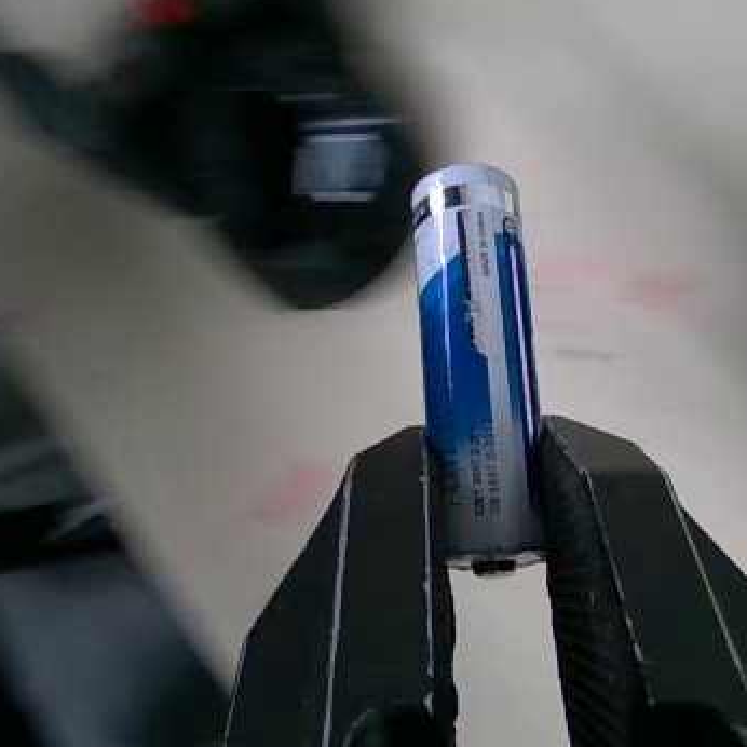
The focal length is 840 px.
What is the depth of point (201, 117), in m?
0.206
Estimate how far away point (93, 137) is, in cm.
20.4
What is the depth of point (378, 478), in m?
0.084
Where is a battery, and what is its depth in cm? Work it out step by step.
Pixel: (471, 363)
Opposite edges: (424, 366), (534, 358)
Size in pixels = sqrt((534 - 424)**2 + (366 - 358)**2) = 110 px
True size ~ 1.3 cm
Distance from the camera = focal length * true size / size in pixels = 840 * 1.3 / 110 = 9.9 cm
